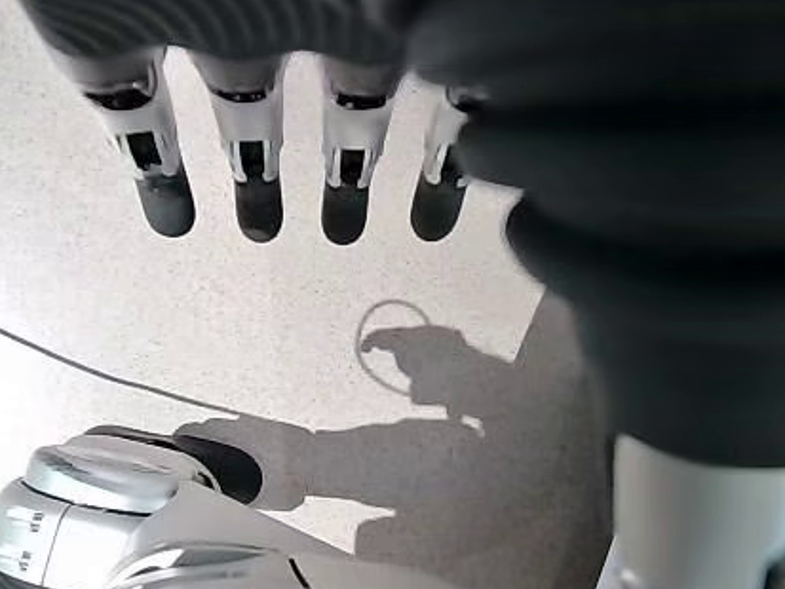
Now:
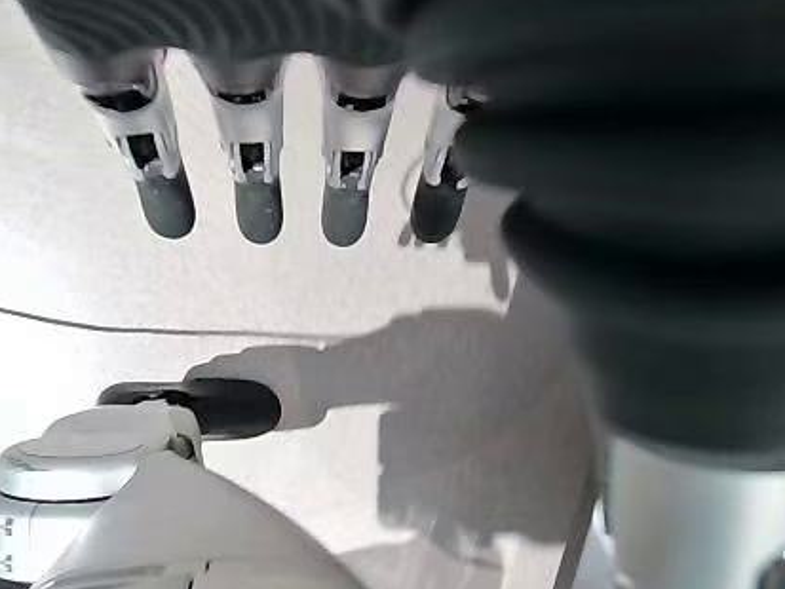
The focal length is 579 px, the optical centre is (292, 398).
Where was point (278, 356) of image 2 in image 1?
[266, 428]
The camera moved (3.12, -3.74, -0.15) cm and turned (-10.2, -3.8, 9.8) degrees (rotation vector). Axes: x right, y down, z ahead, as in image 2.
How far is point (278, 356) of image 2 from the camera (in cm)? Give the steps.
Same point in image 1: (266, 428)
Lens distortion: small
Corrected for the turn = (266, 428) rotated by (10.2, 3.8, -9.8) degrees = (301, 326)
Disparity in y = 326 − 356 = -30 px
Pixels from centre = 326 − 398 = -72 px
Depth = (focal length × move down − pixels from centre × move ahead) / disparity = (579 × (-3.74) − (-72) × (-0.15)) / (-30) = (-2165.46 − 10.8) / (-30) = -2176.26 / (-30) = 72.5 cm
